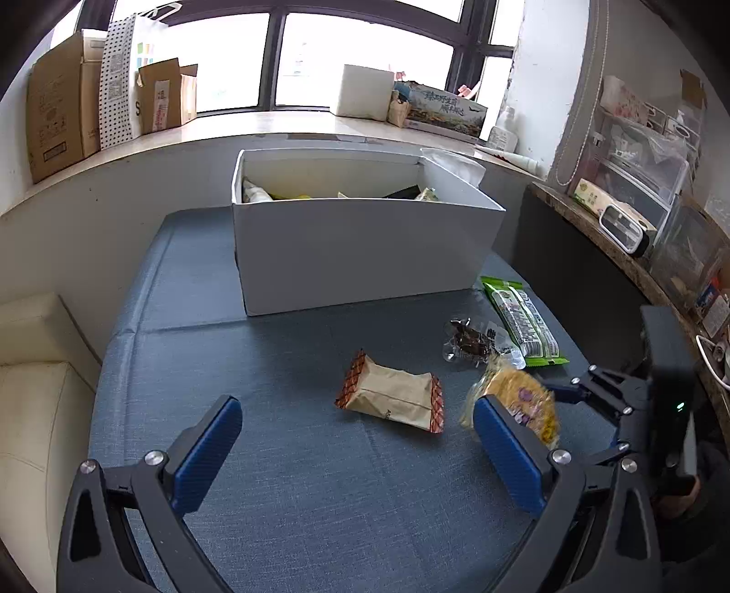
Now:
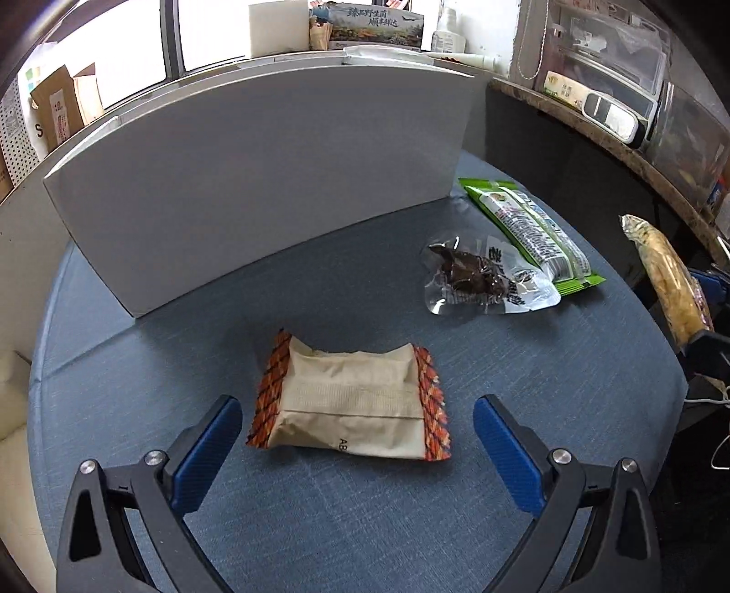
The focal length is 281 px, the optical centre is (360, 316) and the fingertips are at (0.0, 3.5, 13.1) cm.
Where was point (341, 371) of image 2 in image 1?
[393, 376]
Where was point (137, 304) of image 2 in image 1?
[254, 308]
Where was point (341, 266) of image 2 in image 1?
[396, 321]
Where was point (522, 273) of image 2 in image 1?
[506, 348]
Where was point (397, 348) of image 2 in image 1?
[422, 373]
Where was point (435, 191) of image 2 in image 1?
[463, 282]
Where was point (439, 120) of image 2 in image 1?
[478, 225]
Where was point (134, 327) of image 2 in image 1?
[246, 321]
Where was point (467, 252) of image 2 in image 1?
[473, 329]
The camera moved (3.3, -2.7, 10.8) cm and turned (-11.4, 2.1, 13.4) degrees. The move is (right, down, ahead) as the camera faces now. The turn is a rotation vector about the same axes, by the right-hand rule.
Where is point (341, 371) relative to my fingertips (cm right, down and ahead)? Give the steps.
Same point in image 1: (393, 376)
Lens distortion: small
Without the rotation = (393, 376) rotated by (11.4, -2.1, -13.4) degrees = (388, 312)
Parallax in y = 312 − 371 = -59 px
Pixels from centre = 312 − 316 = -4 px
Depth = (focal length × move down − pixels from centre × move ahead) ÷ parallax = (281 × (-2.7) − (-4) × 10.8) ÷ (-59) = (-758.7 − (-43.2)) ÷ (-59) = -715.5 ÷ (-59) = 12.1 cm
Right of the camera = (x − centre x) × depth ÷ focal length = (341 − 360) × 12.1 ÷ 281 = -0.8 cm
Down from the camera = (y − centre y) × depth ÷ focal length = (371 − 316) × 12.1 ÷ 281 = 2.4 cm
Offset = (right, down, depth) − fingertips = (-0.8, 2.4, 12.1) − (0.0, 3.5, 13.1) = (-0.8, -1.1, -1.0) cm
Would the fingertips close on that exact spot? maybe
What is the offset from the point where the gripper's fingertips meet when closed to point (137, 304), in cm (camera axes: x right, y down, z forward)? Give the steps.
Same point in image 1: (254, 308)
Lens distortion: too large to triangulate
Estimated depth ≈ 14.4 cm
Right of the camera ≈ -15.0 cm
Down from the camera ≈ -0.8 cm
Offset = (right, down, depth) − fingertips = (-15.0, -0.8, 14.4) − (0.0, 3.5, 13.1) = (-15.0, -4.3, 1.3) cm
Would the fingertips close on that exact spot? no
